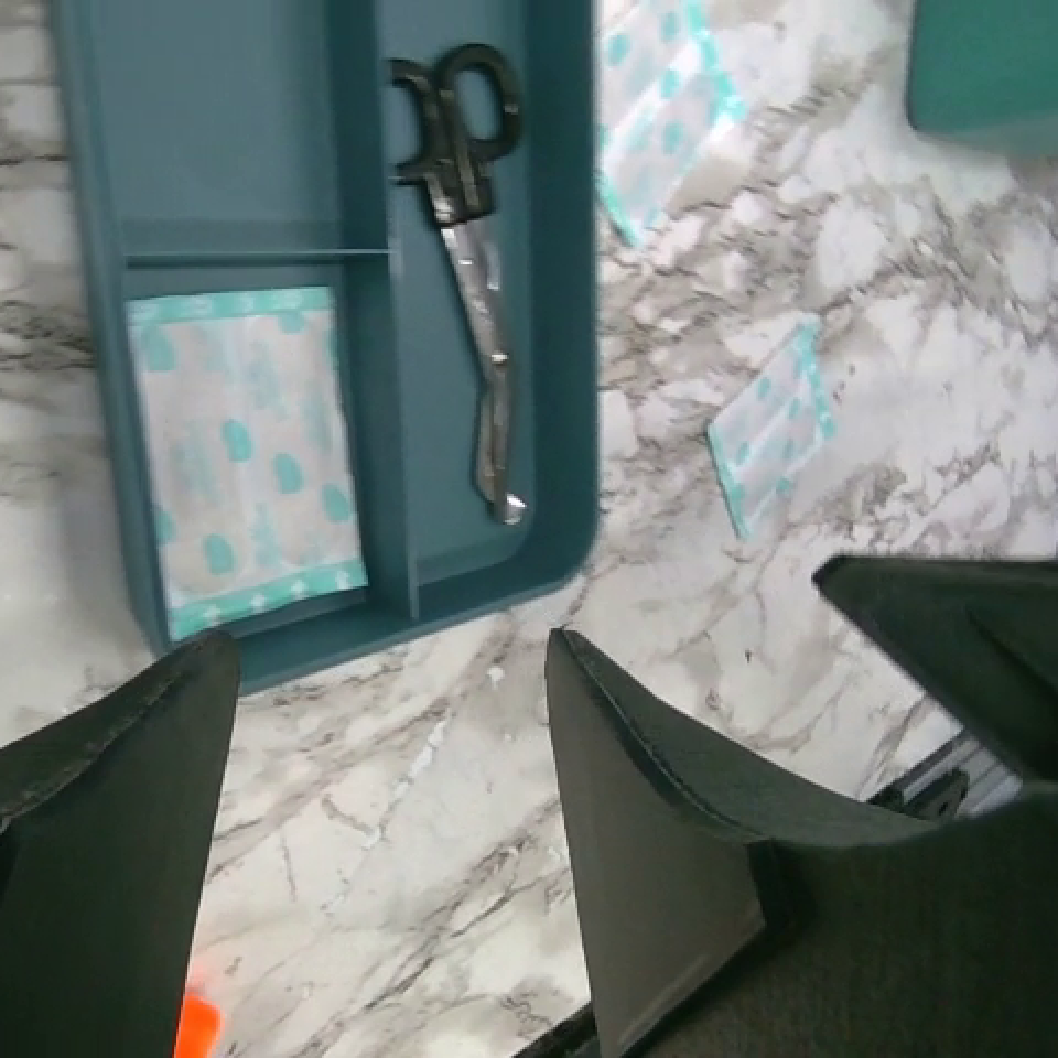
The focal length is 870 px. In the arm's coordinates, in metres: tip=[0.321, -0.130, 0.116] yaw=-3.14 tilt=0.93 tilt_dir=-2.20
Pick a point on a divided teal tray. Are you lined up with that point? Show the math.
Divided teal tray: at (239, 131)
Where the gripper would land if it went straight down: (161, 560)
Offset right in the picture ≈ 0.024 m
Offset up in the picture ≈ 0.110 m
Picture right, in the arm's axes = (cos(yaw), sin(yaw)) = (cos(-3.14), sin(-3.14)) = (-1.000, -0.002)
Picture up, in the arm's axes = (-sin(yaw), cos(yaw)) = (0.002, -1.000)
Move = offset right × picture right + offset up × picture up = 0.024 × (-1.000, -0.002) + 0.110 × (0.002, -1.000) = (-0.024, -0.110) m
New position = tip + move = (0.321, -0.130) + (-0.024, -0.110) = (0.297, -0.240) m
Distance to move = √((-0.024)² + (-0.110)²) = 0.113 m
Lined up (within 0.02 m)? 0.113 ≥ 0.02, so no
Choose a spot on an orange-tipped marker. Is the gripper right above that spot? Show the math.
Orange-tipped marker: at (199, 1023)
Where the gripper would land if it went straight down: (161, 560)
Offset right in the picture ≈ 0.000 m
Offset up in the picture ≈ -0.135 m
Picture right, in the arm's axes = (cos(yaw), sin(yaw)) = (cos(-3.14), sin(-3.14)) = (-1.000, -0.002)
Picture up, in the arm's axes = (-sin(yaw), cos(yaw)) = (0.002, -1.000)
Move = offset right × picture right + offset up × picture up = 0.000 × (-1.000, -0.002) + (-0.135) × (0.002, -1.000) = (0.000, 0.135) m
New position = tip + move = (0.321, -0.130) + (0.000, 0.135) = (0.321, 0.005) m
Distance to move = √(0.000² + 0.135²) = 0.135 m
Lined up (within 0.02 m)? 0.135 ≥ 0.02, so no
